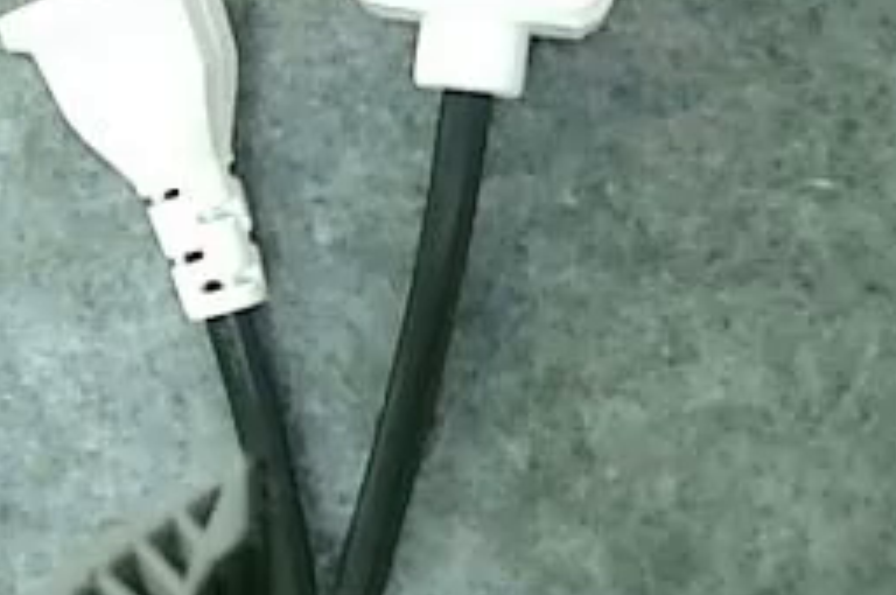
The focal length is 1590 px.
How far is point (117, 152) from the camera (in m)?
0.155
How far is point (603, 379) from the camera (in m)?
0.162
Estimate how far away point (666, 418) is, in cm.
16.2
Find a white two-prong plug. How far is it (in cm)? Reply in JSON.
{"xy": [131, 40], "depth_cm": 15.1}
